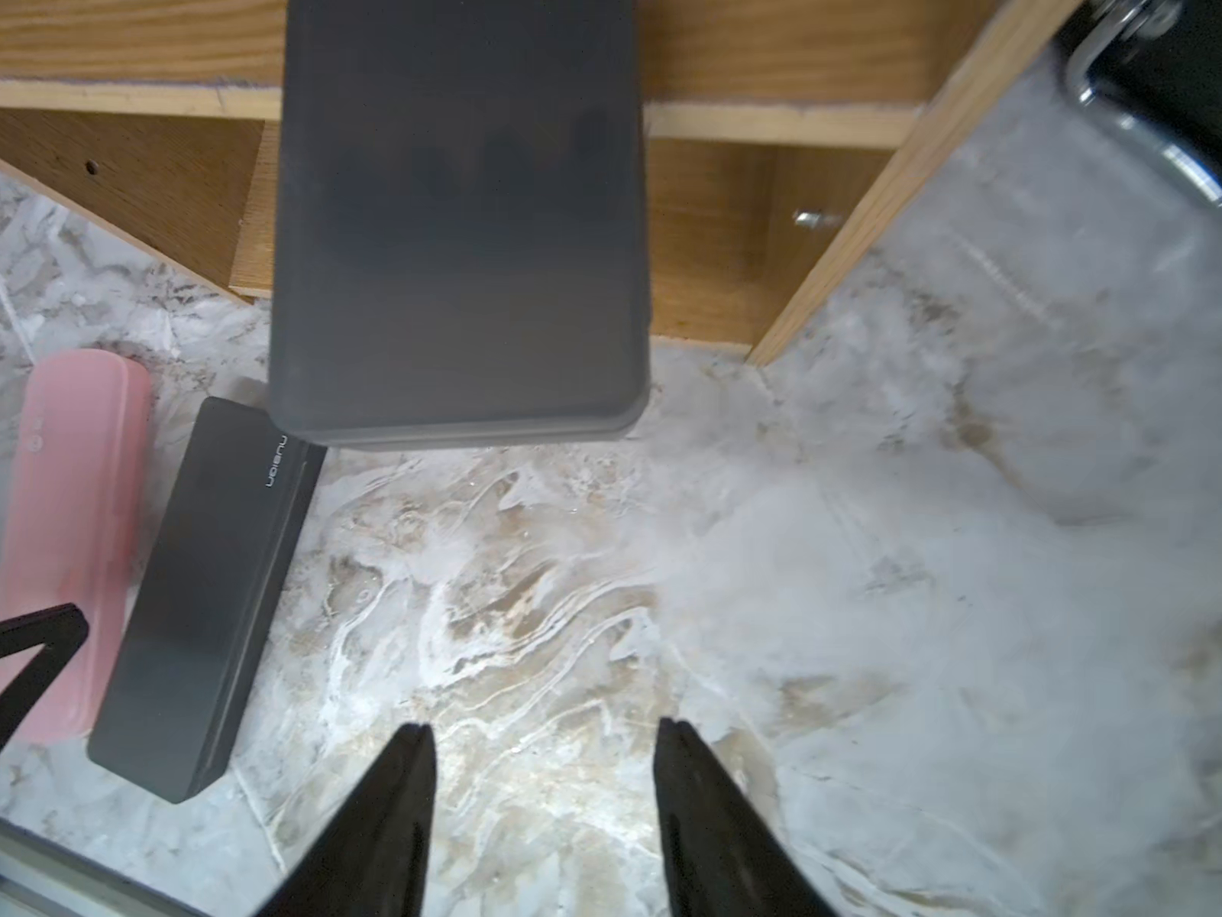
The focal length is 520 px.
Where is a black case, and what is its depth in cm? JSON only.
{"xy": [179, 689], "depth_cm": 27.4}
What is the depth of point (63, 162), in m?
0.216
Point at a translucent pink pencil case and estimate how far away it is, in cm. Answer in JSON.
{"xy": [87, 399], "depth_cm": 31.7}
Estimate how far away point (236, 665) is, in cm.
27.4
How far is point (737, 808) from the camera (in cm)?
6.9
